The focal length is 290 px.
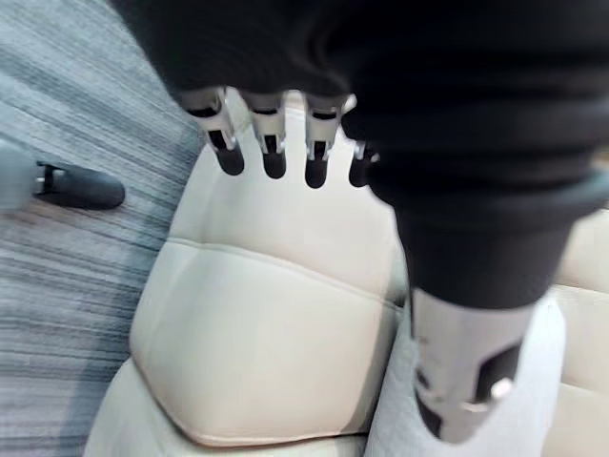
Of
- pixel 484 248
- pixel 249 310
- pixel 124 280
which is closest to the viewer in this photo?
pixel 484 248

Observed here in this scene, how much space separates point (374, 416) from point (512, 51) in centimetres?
44.3

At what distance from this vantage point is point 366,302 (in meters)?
0.352

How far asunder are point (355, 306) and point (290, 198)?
5.92 inches

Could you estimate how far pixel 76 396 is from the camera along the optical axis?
1.676ft

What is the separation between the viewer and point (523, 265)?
0.060 metres

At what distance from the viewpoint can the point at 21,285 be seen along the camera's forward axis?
0.462m

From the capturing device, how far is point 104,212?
0.525 meters

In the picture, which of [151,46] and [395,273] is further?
[395,273]

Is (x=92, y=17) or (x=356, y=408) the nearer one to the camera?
(x=356, y=408)

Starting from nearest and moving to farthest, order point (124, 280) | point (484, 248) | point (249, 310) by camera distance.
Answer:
point (484, 248) → point (249, 310) → point (124, 280)

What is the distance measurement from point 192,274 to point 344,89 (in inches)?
12.63

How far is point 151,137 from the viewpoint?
554 mm

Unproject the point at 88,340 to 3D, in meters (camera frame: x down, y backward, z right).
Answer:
(0.200, -0.519, -0.386)

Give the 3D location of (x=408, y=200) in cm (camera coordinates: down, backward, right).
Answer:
(-0.6, -6.0, 2.2)

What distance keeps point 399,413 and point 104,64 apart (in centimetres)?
71.9

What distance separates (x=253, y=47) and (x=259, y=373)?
0.928 ft

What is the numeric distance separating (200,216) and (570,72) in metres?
0.387

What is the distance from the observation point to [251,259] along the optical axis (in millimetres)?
293

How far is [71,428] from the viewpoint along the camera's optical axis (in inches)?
19.84

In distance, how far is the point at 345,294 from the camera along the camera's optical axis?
1.081ft

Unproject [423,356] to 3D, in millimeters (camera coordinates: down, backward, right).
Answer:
(42, -92, 39)

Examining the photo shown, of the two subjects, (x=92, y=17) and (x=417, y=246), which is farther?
(x=92, y=17)
